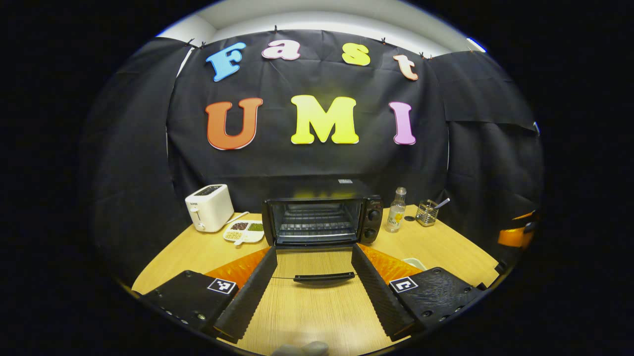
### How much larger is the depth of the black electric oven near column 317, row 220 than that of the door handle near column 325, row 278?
roughly 24.1 cm

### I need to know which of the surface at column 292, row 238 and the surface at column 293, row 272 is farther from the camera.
the surface at column 292, row 238

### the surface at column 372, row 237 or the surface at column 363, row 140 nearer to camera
the surface at column 372, row 237

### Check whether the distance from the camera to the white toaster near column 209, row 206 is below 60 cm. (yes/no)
yes

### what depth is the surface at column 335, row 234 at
roughly 44.4 cm

